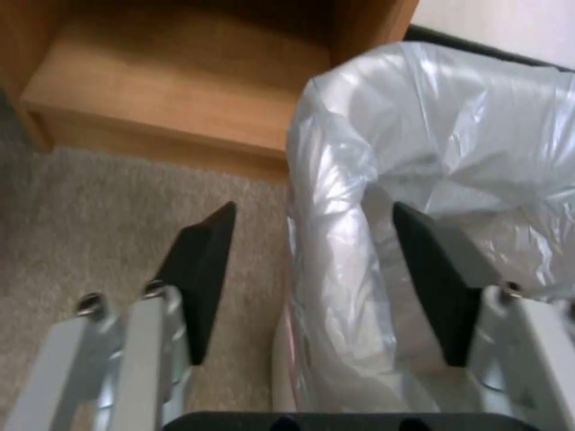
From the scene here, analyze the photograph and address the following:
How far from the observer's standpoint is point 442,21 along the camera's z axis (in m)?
0.612

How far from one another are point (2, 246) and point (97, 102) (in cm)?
15.8

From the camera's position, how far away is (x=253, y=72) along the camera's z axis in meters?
0.421

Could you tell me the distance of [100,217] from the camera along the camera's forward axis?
0.354 m

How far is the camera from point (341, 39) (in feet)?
1.353

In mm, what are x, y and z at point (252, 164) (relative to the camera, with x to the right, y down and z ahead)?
(-48, -51, 402)

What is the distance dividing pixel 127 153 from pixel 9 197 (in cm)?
13.0

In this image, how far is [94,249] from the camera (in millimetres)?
339

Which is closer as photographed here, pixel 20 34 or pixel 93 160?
pixel 20 34

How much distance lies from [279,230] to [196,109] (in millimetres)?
160

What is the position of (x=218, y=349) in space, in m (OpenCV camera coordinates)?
(-0.078, 0.116, 0.332)

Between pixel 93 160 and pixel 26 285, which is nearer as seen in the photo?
pixel 26 285

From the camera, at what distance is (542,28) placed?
61.7 centimetres

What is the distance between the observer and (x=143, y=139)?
0.371 meters

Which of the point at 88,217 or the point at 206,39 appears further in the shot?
the point at 206,39

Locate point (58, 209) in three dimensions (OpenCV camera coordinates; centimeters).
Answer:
(-27.4, -0.4, 34.6)

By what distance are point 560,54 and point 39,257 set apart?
1006mm

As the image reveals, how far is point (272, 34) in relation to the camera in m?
0.460

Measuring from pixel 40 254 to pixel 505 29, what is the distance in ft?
2.845

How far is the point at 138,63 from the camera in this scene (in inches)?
15.03

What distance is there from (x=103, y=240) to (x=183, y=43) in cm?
22.7
